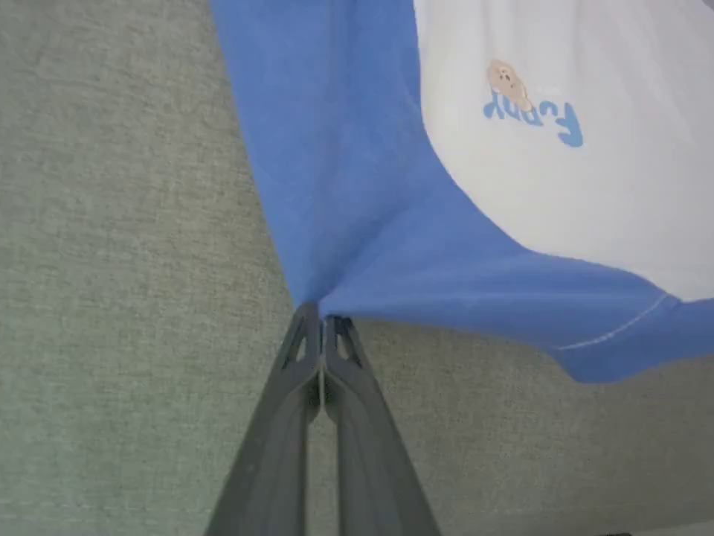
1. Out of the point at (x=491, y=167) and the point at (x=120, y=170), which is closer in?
The point at (x=120, y=170)
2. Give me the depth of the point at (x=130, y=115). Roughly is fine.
12 centimetres
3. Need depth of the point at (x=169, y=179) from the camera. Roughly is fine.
12 centimetres
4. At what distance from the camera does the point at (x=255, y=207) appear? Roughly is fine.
12 centimetres
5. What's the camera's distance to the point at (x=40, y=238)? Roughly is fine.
10 centimetres
